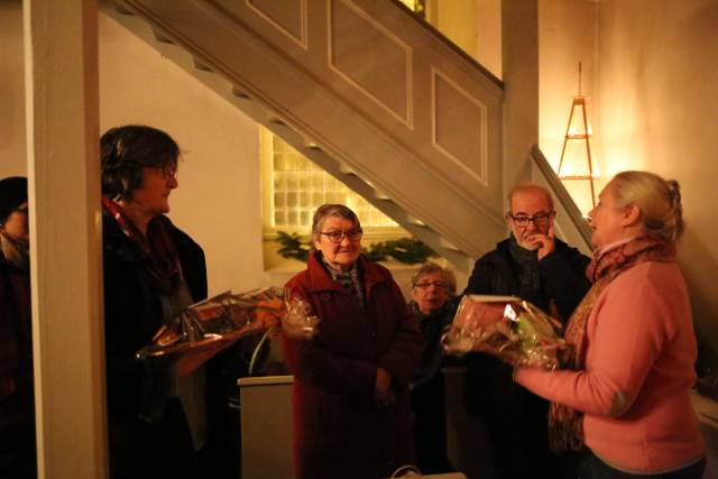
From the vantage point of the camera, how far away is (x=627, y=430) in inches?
66.9

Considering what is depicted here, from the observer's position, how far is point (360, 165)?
4.29m

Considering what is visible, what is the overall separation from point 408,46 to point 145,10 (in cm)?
182

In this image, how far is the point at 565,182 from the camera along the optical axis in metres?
6.32

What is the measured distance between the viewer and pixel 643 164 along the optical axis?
217 inches

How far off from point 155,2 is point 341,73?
1330 millimetres

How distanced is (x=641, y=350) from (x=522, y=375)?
36 centimetres

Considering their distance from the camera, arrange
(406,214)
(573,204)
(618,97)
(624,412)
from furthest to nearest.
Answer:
(618,97)
(406,214)
(573,204)
(624,412)

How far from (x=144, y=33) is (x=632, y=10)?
4410mm

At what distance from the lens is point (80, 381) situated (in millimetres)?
1490

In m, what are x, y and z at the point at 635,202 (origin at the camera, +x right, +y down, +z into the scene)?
(0.79, -0.11, 1.73)

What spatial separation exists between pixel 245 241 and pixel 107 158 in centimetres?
504

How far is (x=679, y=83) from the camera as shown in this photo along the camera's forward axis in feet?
15.9

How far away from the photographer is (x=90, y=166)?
1480 millimetres

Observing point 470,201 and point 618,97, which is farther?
point 618,97

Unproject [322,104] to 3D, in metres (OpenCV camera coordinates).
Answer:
(-0.25, -0.94, 4.23)

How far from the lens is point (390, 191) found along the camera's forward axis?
14.2ft

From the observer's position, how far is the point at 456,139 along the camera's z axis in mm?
4477

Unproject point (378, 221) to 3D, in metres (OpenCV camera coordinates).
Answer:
(0.25, -0.23, 7.64)

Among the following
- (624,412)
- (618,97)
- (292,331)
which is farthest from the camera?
(618,97)

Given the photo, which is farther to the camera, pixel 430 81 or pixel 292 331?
pixel 430 81

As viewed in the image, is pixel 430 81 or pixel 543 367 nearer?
pixel 543 367

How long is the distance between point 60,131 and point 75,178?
12 cm
